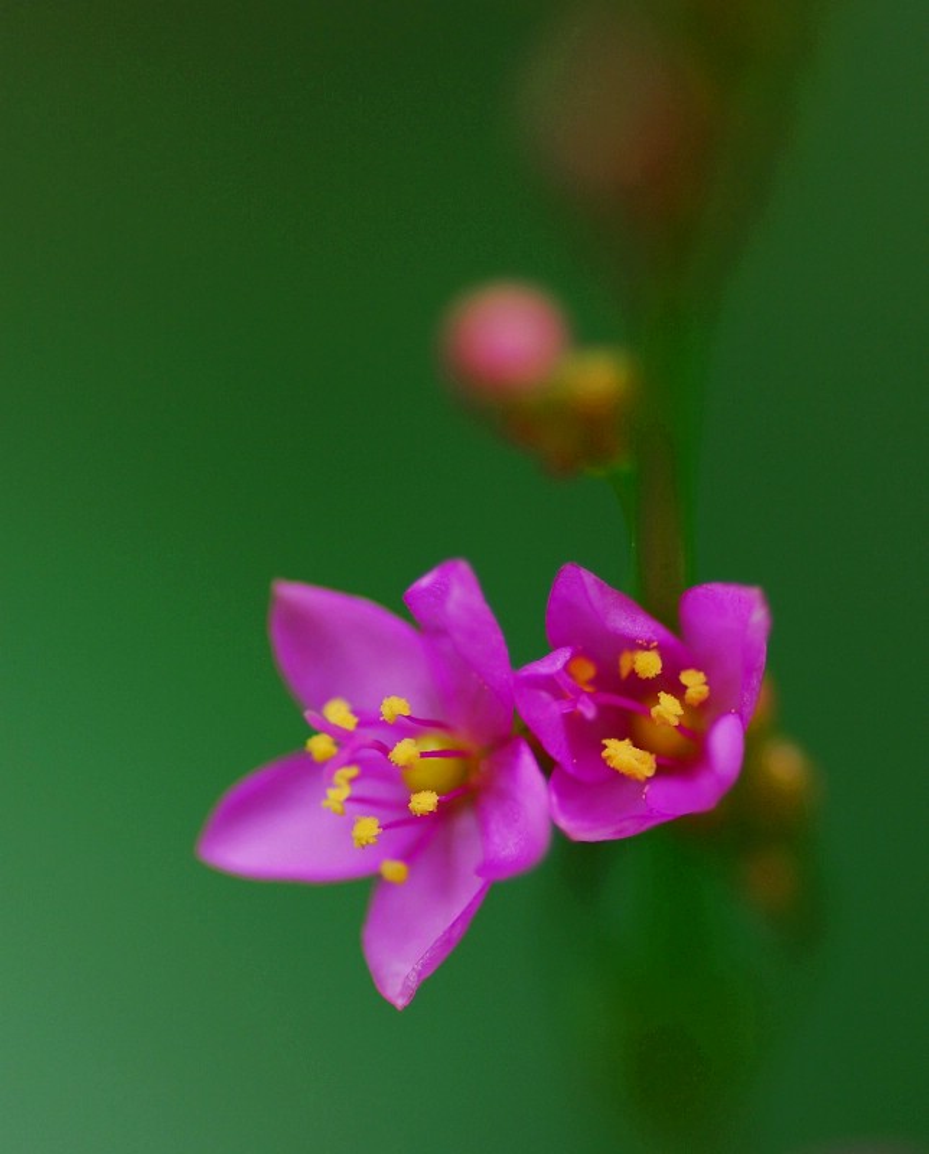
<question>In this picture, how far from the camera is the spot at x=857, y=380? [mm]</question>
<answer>66 mm</answer>
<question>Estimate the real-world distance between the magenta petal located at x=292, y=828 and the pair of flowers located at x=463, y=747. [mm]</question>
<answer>6 mm</answer>
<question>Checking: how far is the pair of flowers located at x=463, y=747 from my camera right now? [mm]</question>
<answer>55 mm</answer>
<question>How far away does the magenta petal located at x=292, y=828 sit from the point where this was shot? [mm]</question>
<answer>56 mm</answer>
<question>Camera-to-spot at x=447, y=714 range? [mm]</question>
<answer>55 mm</answer>
